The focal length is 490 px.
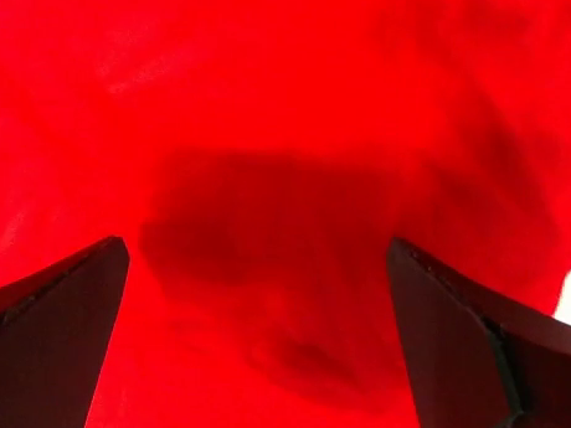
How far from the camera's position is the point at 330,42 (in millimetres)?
125

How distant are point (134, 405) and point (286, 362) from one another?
6.5cm

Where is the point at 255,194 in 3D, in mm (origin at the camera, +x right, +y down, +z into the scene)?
(-9, -6, 148)

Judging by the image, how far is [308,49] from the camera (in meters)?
0.127

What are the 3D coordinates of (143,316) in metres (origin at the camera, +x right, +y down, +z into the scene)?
(-0.052, 0.037, 0.177)

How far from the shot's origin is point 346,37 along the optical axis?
0.408ft

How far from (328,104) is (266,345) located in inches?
3.45

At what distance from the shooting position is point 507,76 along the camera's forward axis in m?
0.124

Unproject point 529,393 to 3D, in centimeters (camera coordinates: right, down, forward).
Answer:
(3.4, 2.5, 6.9)

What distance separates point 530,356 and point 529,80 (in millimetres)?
81

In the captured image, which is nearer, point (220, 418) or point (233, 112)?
point (233, 112)

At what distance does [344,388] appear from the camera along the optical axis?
0.176 metres

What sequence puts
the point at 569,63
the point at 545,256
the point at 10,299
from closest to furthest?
the point at 10,299
the point at 569,63
the point at 545,256

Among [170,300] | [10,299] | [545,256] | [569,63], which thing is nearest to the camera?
[10,299]

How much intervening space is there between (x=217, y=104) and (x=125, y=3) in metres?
0.037

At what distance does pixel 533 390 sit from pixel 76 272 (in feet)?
0.308

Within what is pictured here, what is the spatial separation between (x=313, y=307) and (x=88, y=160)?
87 millimetres

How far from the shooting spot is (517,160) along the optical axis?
131mm

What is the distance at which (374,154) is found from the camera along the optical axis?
0.137 meters

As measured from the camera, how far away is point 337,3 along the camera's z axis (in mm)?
121

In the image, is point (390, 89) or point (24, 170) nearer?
point (390, 89)

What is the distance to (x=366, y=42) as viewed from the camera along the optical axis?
0.409ft
